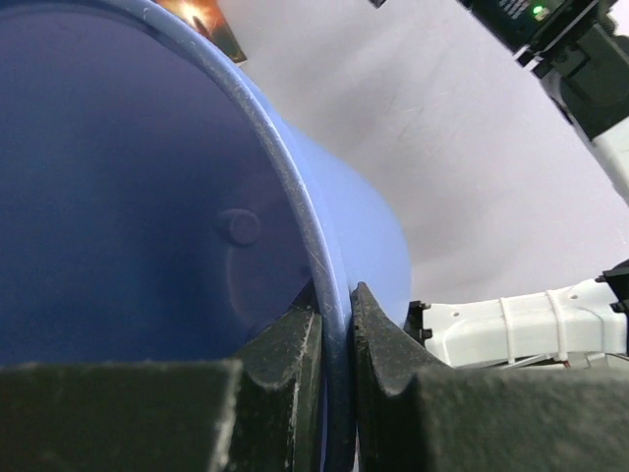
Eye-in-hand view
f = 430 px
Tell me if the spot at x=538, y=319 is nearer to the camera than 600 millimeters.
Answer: Yes.
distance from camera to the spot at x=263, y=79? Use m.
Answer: 0.698 meters.
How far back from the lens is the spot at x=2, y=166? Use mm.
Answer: It's roughly 180 millimeters from the lens.
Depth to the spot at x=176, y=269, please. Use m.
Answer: Approximately 0.203 meters.
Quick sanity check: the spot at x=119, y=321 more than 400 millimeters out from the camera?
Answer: No.
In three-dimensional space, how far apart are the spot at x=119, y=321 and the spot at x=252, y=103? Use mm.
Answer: The distance is about 134 millimeters.
